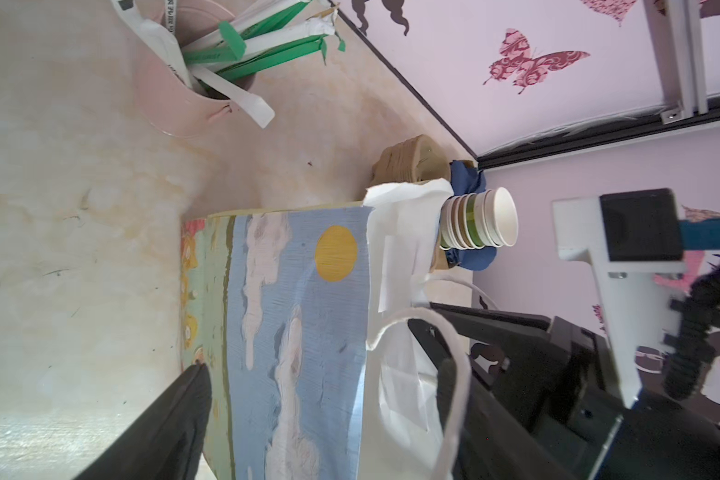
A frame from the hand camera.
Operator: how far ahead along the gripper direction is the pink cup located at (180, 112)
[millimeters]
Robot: ~255 mm
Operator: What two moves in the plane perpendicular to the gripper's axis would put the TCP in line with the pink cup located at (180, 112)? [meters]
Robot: left: 0.137 m; up: 0.028 m
